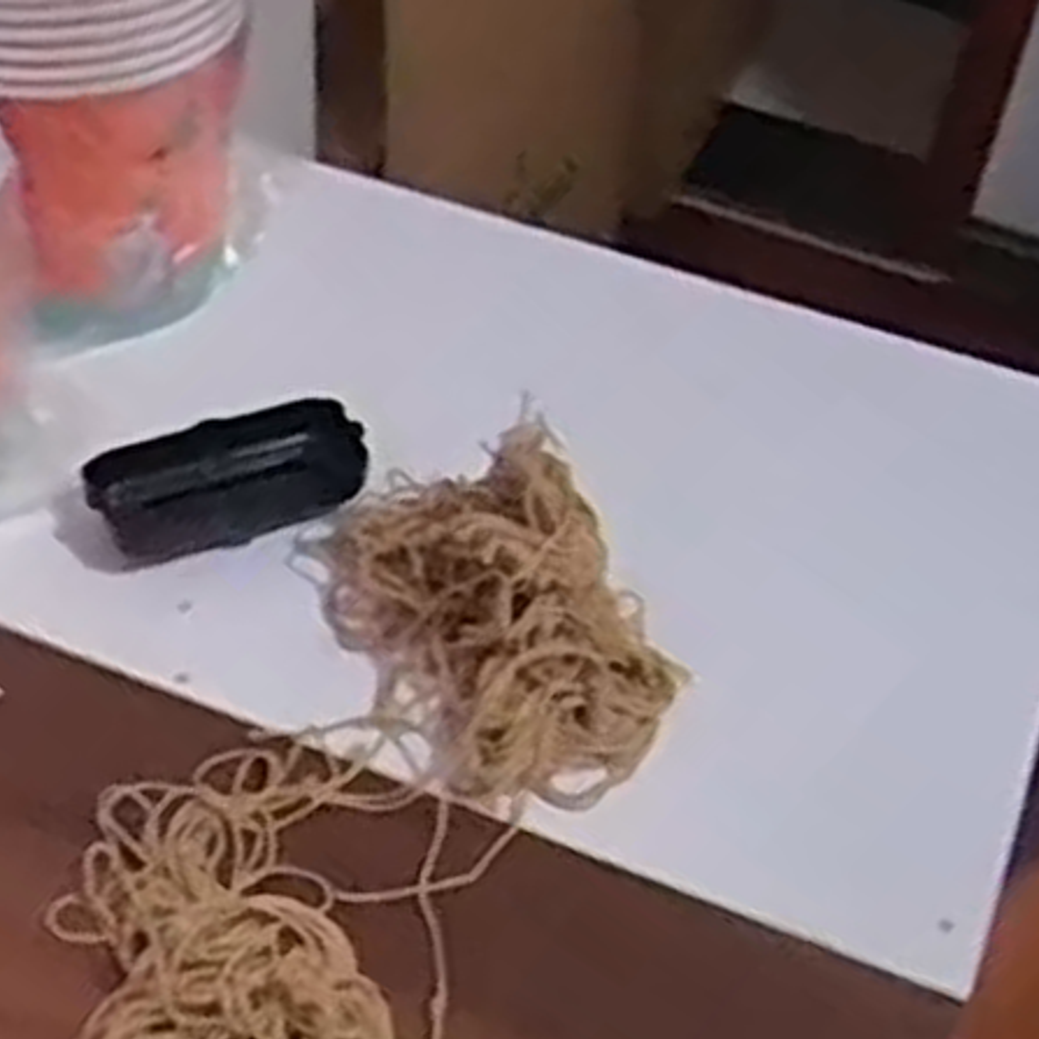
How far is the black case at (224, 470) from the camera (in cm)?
67.9
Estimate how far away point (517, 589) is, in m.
0.582
